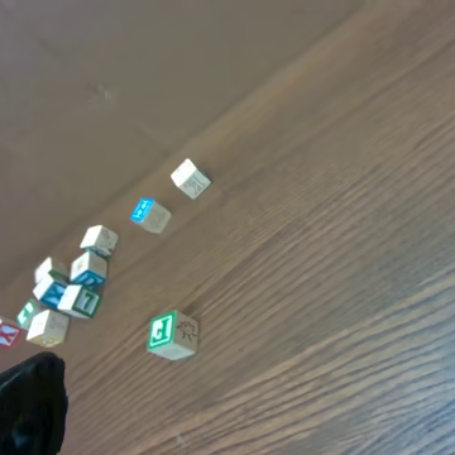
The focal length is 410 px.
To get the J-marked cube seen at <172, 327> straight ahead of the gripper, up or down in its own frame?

down

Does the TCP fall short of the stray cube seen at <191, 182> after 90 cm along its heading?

No.

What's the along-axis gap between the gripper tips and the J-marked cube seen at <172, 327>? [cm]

20.6

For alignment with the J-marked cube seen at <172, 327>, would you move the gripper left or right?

left

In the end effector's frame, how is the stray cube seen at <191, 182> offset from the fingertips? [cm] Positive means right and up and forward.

[-10.3, -7.9, 37.5]

